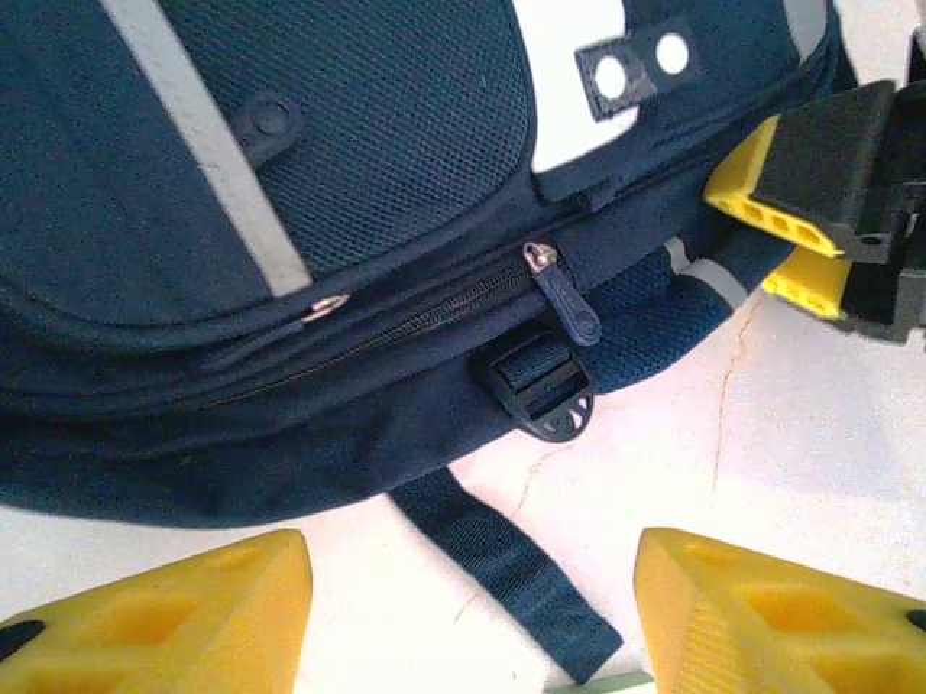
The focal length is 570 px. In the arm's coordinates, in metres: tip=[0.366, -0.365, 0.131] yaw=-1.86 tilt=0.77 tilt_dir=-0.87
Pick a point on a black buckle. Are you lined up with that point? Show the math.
Black buckle: pixel (543, 393)
Going straight down, the gripper lands at: (342, 501)
Error right in the picture ≈ 0.061 m
Error up in the picture ≈ 0.032 m
Picture right, in the arm's axes = (cos(yaw), sin(yaw)) = (cos(-1.86), sin(-1.86)) = (-0.285, -0.958)
Picture up, in the arm's axes = (-sin(yaw), cos(yaw)) = (0.958, -0.285)
Move = error right × picture right + error up × picture up = 0.061 × (-0.285, -0.958) + 0.032 × (0.958, -0.285) = (0.013, -0.068) m
Target = tip + move = (0.366, -0.365) + (0.013, -0.068) = (0.379, -0.433) m
Distance to move = √(0.013² + (-0.068)²) = 0.069 m
Lined up (within 0.02 m)? 0.069 ≥ 0.02, so no
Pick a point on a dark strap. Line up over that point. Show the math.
Dark strap: pixel (507, 564)
Going straight down, the gripper lands at: (342, 501)
Error right in the picture ≈ 0.067 m
Error up in the picture ≈ -0.028 m
Picture right, in the arm's axes = (cos(yaw), sin(yaw)) = (cos(-1.86), sin(-1.86)) = (-0.285, -0.958)
Picture up, in the arm's axes = (-sin(yaw), cos(yaw)) = (0.958, -0.285)
Move = error right × picture right + error up × picture up = 0.067 × (-0.285, -0.958) + (-0.028) × (0.958, -0.285) = (-0.046, -0.056) m
Target = tip + move = (0.366, -0.365) + (-0.046, -0.056) = (0.320, -0.421) m
Distance to move = √((-0.046)² + (-0.056)²) = 0.072 m
Lined up already (within 0.02 m)? 0.072 ≥ 0.02, so no
